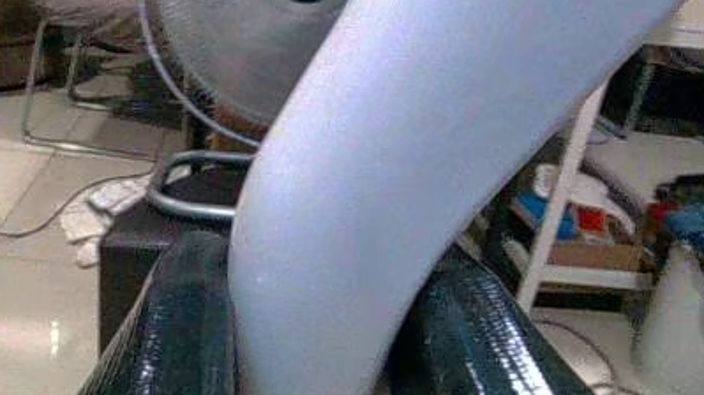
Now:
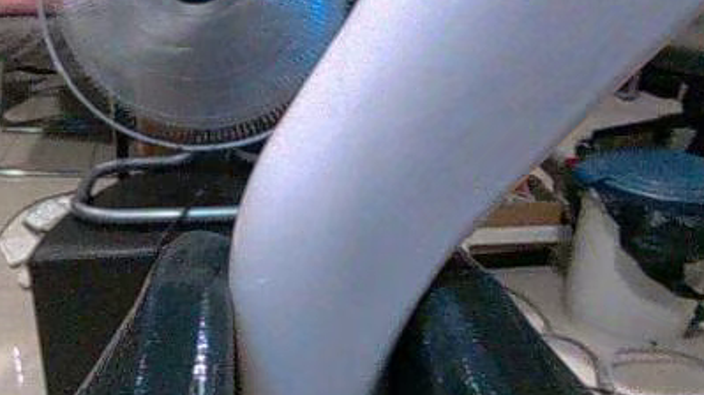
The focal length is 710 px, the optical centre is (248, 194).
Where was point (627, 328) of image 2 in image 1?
[703, 391]
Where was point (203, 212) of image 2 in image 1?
hidden
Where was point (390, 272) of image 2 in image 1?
moved
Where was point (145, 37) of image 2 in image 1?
[243, 31]
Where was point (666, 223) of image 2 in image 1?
out of view
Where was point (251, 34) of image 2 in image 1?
hidden
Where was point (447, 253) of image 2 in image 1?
on the gripper
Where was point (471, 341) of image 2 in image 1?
on the gripper
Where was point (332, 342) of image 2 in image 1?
moved
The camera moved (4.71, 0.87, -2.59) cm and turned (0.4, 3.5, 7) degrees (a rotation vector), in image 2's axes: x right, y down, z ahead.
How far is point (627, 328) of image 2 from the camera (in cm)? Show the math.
Same point in image 1: (703, 391)
Lens distortion: small
Corrected for the turn = (703, 391) rotated by (-0.4, -3.5, -7) degrees = (665, 337)
Shift in x = 665 − 627 = 38 px
Pixels from centre = 665 − 248 = 417 px
Depth = (focal length × move right − pixels from centre × move ahead) ÷ shift = (710 × 4.71 − 417 × (-2.59)) ÷ 38 = (3344.1 − (-1080.03)) ÷ 38 = 4424.13 ÷ 38 = 116.4 cm
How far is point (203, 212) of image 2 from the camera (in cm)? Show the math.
Same point in image 1: hidden, so can't triangulate
Depth by eye ≈ 93.1 cm
